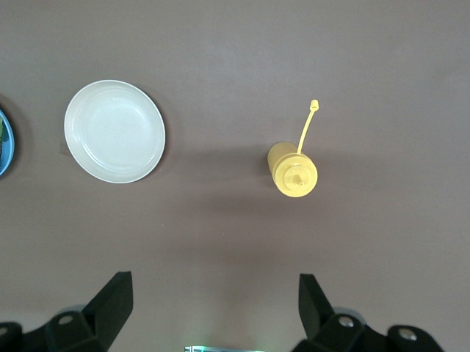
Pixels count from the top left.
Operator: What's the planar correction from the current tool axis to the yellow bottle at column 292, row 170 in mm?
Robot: 92 millimetres to the right, 41 millimetres up
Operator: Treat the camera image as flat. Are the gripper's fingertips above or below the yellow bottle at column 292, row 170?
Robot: below
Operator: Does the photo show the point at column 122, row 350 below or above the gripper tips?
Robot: below
